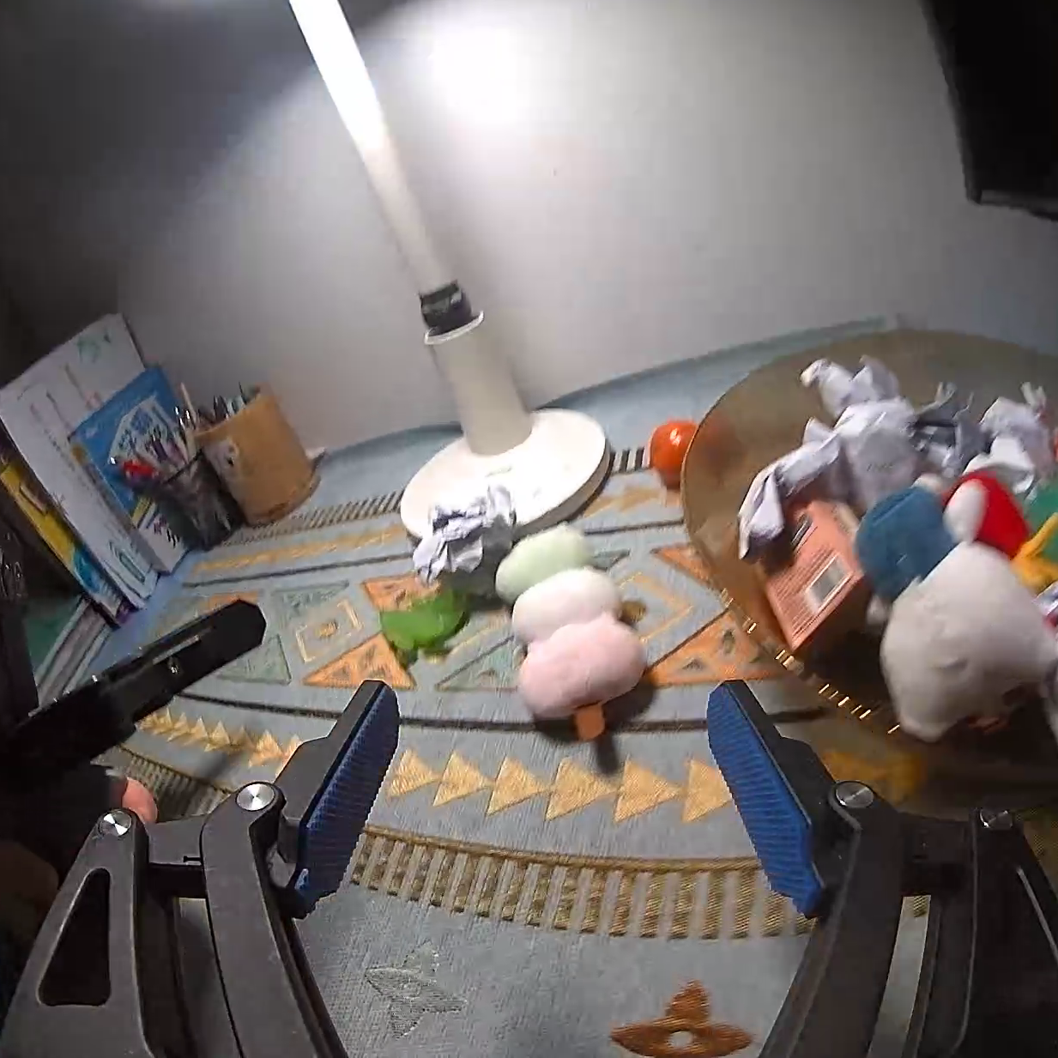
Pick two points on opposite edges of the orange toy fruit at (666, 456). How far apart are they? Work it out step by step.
Real size ≈ 4.1 cm
Opposite edges: (659, 482), (677, 418)
Size in the image = √((677 − 659)² + (482 − 418)²) = 66 px
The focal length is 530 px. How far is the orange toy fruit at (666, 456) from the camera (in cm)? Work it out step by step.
Distance from the camera = focal length × real size ÷ size in the image = 530 × 4.1 ÷ 66 = 32.9 cm
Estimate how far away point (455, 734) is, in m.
0.238
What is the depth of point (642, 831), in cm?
17.7
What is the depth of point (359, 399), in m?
0.484
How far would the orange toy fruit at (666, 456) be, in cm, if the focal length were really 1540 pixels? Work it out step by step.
Distance from the camera = focal length × real size ÷ size in the image = 1540 × 4.1 ÷ 66 = 95.7 cm
